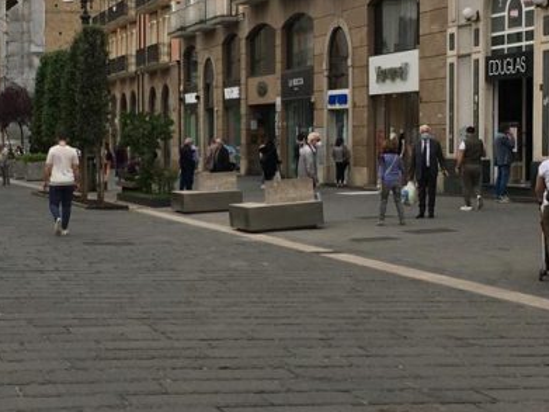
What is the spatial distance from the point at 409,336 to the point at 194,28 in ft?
132

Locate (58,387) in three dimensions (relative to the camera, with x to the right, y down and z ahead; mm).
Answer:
(-1213, 1019, 6202)

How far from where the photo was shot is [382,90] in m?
31.5

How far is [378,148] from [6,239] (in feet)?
57.8

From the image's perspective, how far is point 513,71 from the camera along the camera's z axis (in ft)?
84.0

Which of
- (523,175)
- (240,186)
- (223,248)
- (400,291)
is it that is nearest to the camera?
(400,291)

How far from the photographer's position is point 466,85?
90.8 feet

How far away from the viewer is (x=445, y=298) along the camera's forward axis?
35.0 feet

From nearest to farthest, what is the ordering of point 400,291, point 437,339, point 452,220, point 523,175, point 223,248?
1. point 437,339
2. point 400,291
3. point 223,248
4. point 452,220
5. point 523,175

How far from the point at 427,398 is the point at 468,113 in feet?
72.2

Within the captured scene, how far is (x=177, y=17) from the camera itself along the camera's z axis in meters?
49.4

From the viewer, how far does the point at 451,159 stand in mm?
27940

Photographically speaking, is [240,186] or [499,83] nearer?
[499,83]

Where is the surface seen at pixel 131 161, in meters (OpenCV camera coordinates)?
(-3.95, -1.24, 30.59)

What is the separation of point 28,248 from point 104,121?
1318cm

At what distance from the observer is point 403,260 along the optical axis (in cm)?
1409

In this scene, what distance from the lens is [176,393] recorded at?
6.15m

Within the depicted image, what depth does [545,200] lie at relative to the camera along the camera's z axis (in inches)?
453

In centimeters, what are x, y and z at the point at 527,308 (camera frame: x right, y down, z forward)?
(221, 90, 1009)

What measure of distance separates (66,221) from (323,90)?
1858 cm

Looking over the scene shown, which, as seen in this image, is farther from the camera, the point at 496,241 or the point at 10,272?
the point at 496,241

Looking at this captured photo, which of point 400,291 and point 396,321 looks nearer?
point 396,321

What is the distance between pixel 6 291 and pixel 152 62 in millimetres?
45727
